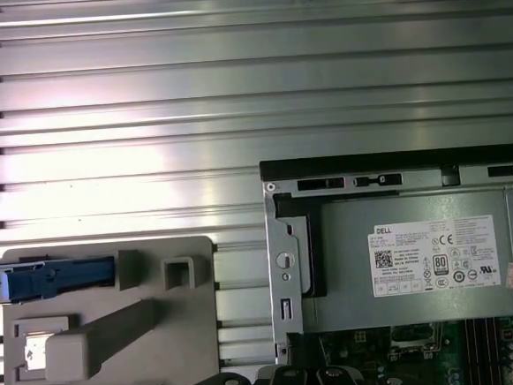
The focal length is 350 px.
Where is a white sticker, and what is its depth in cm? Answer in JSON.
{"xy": [418, 257], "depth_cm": 20.8}
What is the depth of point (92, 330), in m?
0.230
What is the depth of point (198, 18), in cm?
38.1
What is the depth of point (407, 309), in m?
0.207
